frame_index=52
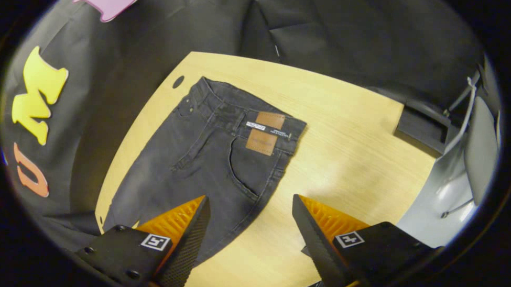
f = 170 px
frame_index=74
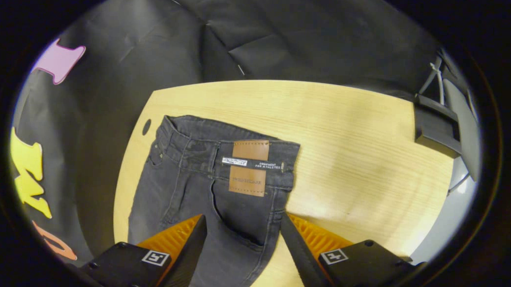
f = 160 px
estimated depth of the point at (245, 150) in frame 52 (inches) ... 8.9
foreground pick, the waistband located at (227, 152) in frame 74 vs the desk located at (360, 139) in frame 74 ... desk
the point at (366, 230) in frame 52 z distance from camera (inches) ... 2.7
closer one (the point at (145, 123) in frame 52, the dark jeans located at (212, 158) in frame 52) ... dark jeans located at (212, 158) in frame 52
